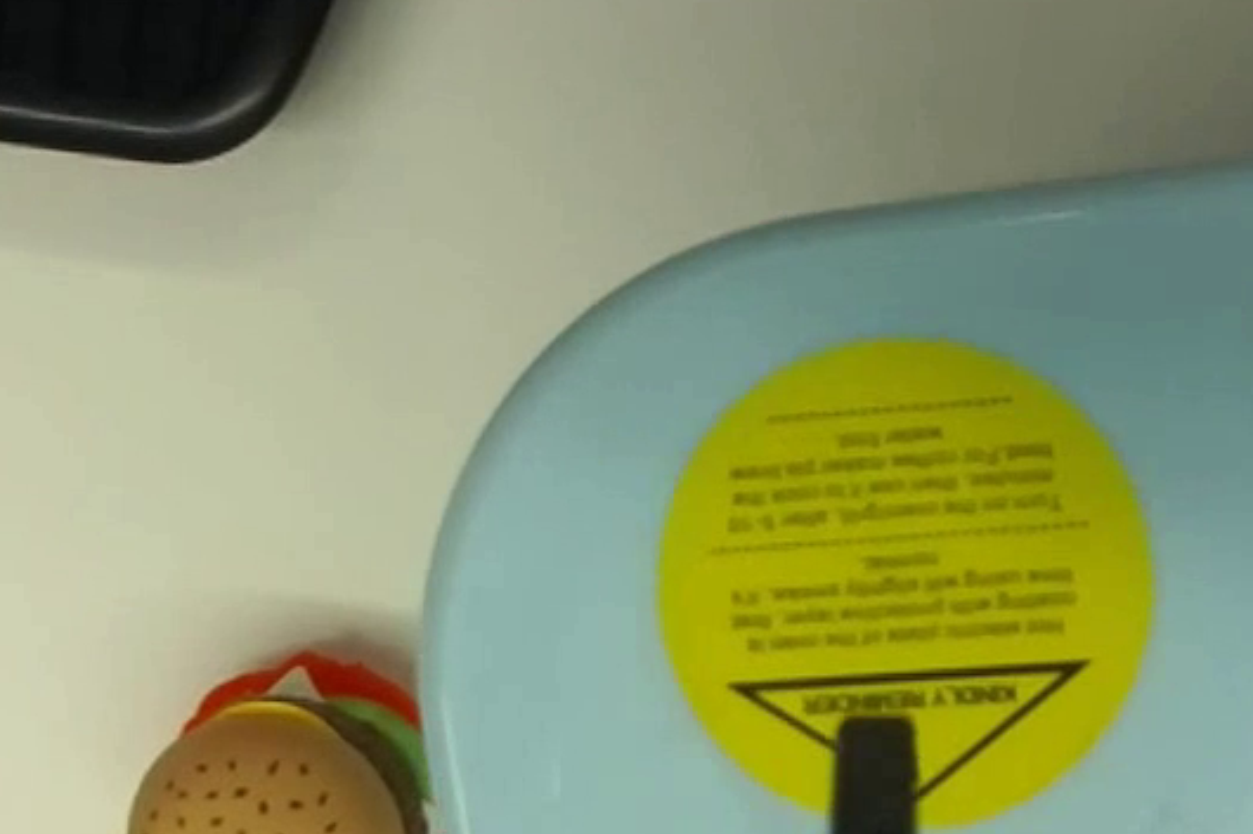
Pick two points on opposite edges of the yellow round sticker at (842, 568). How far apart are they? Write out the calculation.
True size ≈ 6.5 cm
Endpoints: (660, 541), (1153, 614)
Apparent size = √((1153 - 660)² + (614 - 541)²) = 498 px
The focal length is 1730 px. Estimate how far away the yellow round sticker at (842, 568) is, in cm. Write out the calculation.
Depth = focal length · true size / apparent size = 1730 · 6.5 / 498 = 22.6 cm
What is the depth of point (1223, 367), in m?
0.22
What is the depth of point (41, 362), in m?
0.45
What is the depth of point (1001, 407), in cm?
22.2
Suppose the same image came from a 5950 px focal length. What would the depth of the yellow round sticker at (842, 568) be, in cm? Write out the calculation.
Depth = focal length · true size / apparent size = 5950 · 6.5 / 498 = 77.7 cm
